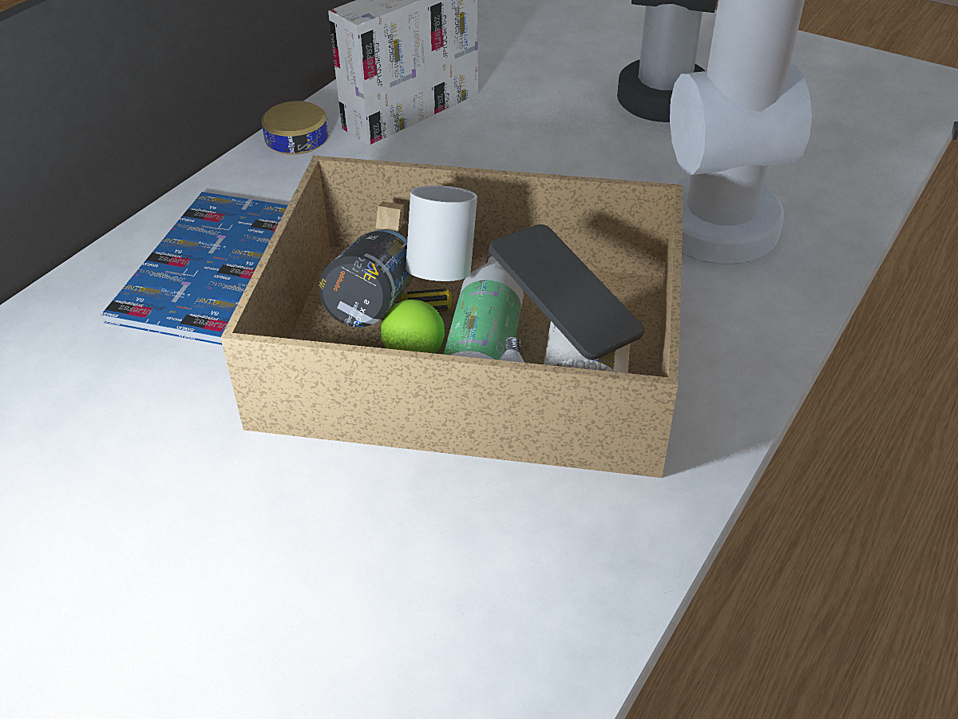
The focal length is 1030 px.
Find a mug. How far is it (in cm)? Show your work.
Pixel: (441, 232)
Opposite edges: (408, 230), (473, 236)
Span in the image = sqrt((473 - 408)^2 + (236 - 230)^2) = 65 px
Physical span: about 6.5 cm
Depth = focal length * physical span / span in the image = 1030 * 6.5 / 65 = 103.0 cm
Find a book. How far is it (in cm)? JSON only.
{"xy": [198, 269], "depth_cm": 115.4}
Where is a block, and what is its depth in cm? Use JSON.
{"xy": [389, 216], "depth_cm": 109.2}
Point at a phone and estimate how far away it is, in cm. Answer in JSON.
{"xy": [567, 291], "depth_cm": 97.5}
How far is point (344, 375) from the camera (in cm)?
91.6
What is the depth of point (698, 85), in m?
1.066
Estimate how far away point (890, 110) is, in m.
1.413
